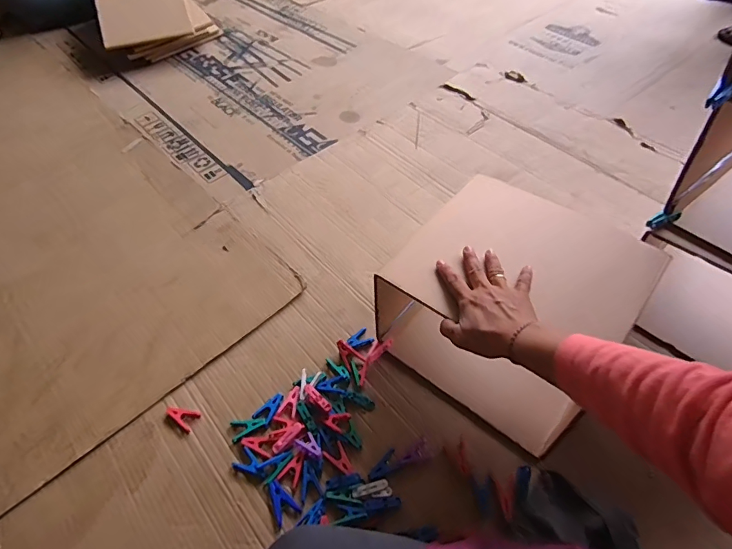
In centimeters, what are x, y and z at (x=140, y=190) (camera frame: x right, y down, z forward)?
(-50.7, -18.9, 100.5)

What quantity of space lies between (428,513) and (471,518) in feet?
0.183

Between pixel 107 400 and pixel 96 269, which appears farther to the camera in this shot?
pixel 96 269

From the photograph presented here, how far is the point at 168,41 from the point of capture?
135.2cm

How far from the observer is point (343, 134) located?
1101 millimetres

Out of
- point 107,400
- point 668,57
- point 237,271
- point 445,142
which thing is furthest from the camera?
point 668,57

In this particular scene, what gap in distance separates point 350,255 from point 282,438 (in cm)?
36.1

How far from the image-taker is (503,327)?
484 mm

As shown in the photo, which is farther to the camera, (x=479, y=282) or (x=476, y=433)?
(x=476, y=433)

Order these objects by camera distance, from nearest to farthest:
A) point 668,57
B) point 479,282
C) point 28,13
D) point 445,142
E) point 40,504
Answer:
point 479,282
point 40,504
point 445,142
point 668,57
point 28,13

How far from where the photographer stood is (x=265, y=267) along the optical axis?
857 millimetres

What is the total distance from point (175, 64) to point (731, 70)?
4.464 feet

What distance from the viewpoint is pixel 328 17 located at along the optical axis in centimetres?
146.2

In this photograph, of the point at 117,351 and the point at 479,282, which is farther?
the point at 117,351

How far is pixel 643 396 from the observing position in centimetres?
35.9

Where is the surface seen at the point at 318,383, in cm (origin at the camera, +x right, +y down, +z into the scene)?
(-7.4, 17.0, 69.9)

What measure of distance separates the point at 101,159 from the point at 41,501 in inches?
30.11

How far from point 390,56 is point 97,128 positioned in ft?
2.678

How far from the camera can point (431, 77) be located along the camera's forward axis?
121.8 centimetres

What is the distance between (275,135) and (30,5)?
3.597 ft

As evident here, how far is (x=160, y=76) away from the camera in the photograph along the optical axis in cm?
130.6

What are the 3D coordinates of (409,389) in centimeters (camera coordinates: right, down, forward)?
(6.8, 17.8, 69.6)

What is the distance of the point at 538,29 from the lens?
4.366ft
